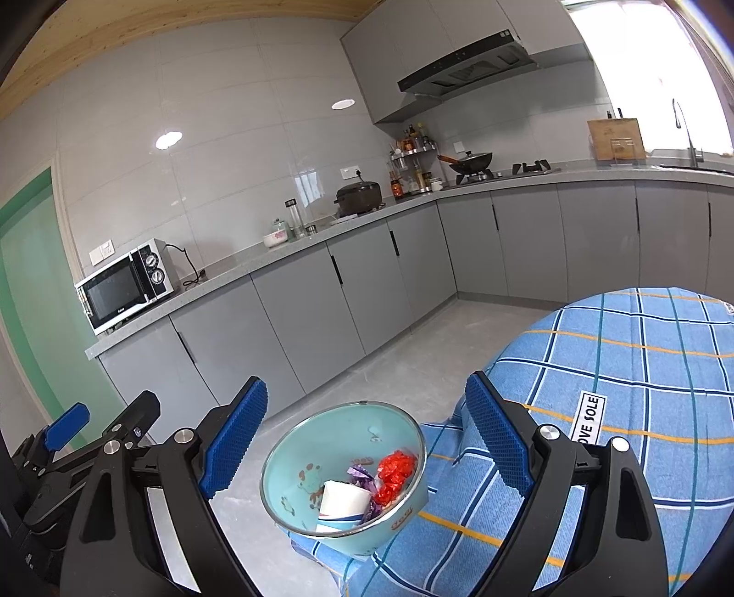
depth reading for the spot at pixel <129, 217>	3.8 feet.
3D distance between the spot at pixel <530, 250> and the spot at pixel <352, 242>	3.2 feet.
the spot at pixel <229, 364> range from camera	3.6 feet.
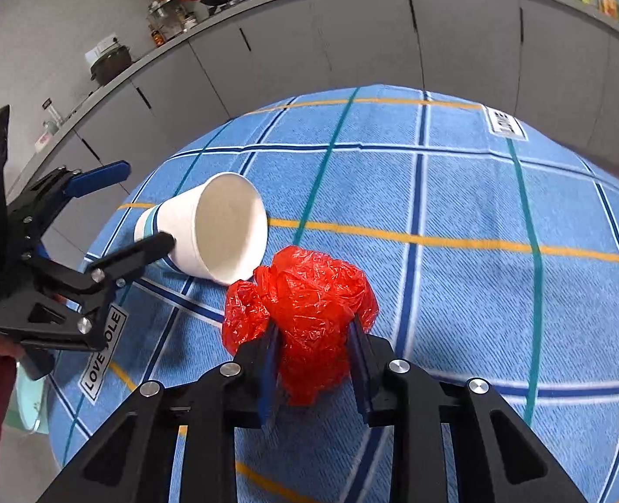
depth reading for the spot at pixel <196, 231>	0.4 feet.
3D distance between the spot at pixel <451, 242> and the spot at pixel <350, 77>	4.0 feet.
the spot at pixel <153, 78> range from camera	3.4 feet.
